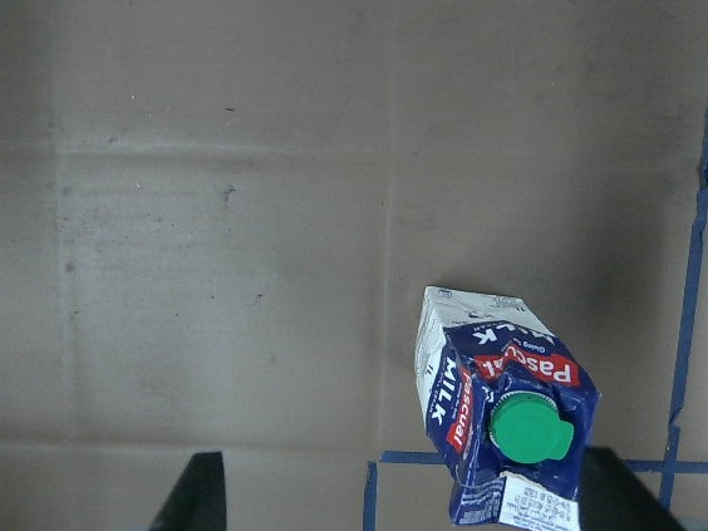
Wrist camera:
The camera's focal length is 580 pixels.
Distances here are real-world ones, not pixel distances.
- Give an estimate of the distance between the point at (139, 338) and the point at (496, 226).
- Approx. 11.5 in
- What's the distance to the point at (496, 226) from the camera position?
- Approx. 17.3 in
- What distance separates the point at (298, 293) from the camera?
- Approx. 17.8 in
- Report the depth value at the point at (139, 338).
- Approx. 18.2 in
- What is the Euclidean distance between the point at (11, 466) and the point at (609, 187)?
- Approx. 20.8 in
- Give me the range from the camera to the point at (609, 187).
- Approx. 17.0 in
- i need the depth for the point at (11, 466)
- Approx. 19.1 in
